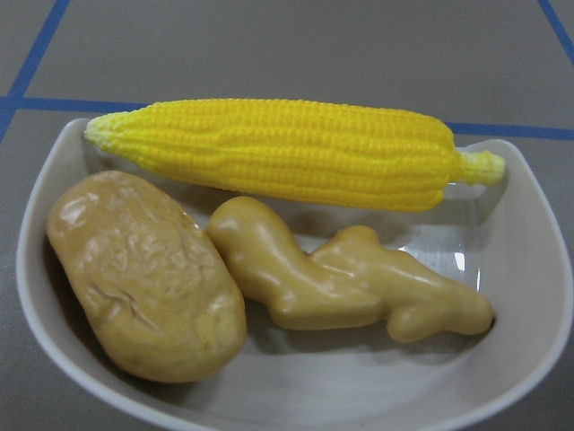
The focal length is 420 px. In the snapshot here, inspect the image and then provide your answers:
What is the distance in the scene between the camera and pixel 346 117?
18.7 centimetres

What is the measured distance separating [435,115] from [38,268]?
0.793ft

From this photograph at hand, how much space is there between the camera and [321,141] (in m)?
0.183

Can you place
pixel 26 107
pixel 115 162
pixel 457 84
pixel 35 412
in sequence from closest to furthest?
pixel 35 412 → pixel 115 162 → pixel 26 107 → pixel 457 84

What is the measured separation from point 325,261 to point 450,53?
8.69 inches

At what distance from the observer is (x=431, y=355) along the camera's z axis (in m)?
0.193

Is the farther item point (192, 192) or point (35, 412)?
point (192, 192)

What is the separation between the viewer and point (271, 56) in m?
0.295

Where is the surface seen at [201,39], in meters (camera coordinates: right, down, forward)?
(-0.062, -0.127, 0.299)

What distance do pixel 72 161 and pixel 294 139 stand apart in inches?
3.87

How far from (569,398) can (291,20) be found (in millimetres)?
295

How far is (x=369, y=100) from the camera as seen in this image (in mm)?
279

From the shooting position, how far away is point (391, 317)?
0.177 metres

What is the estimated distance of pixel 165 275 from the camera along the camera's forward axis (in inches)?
5.57

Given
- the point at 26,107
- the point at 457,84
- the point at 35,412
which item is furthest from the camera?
the point at 457,84

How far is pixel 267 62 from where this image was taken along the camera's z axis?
0.292 meters

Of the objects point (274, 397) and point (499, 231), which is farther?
point (499, 231)

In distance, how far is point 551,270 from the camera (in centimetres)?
17.4

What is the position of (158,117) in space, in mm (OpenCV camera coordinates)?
(-56, -44, 182)

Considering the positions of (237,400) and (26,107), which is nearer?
(237,400)

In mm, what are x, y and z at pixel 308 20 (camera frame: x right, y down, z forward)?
(16, -152, 320)

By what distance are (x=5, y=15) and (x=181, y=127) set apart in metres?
0.223

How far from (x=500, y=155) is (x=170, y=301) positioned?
0.175 metres
